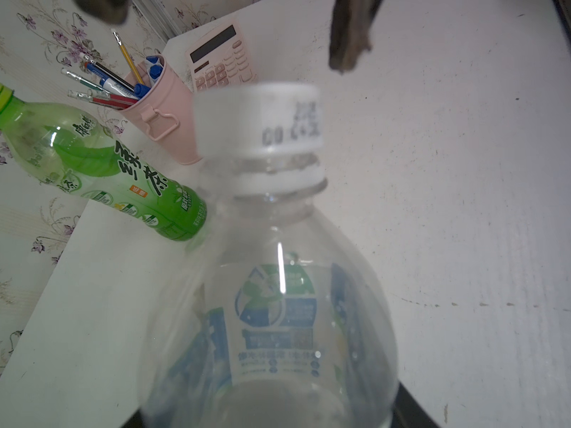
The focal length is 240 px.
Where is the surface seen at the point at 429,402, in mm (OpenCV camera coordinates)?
(104, 128, 177)

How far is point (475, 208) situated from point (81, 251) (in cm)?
55.2

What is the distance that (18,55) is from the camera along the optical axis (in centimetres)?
40.5

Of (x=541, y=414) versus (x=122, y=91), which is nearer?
(x=541, y=414)

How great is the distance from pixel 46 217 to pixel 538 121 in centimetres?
70.8

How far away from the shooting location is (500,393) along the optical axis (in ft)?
0.547

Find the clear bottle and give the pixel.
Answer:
(275, 296)

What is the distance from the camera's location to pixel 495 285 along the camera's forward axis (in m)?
0.189

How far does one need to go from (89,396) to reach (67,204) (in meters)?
0.342

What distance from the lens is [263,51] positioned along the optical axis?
16.95 inches

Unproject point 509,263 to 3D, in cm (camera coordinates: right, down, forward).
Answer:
(17.4, 3.6, 19.1)

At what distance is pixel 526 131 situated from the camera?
0.223 metres

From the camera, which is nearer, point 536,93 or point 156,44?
point 536,93

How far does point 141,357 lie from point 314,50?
466 mm

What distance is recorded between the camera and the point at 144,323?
297mm

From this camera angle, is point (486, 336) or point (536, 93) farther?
point (536, 93)

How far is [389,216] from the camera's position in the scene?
238 mm

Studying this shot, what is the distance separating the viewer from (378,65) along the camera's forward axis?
0.319 metres
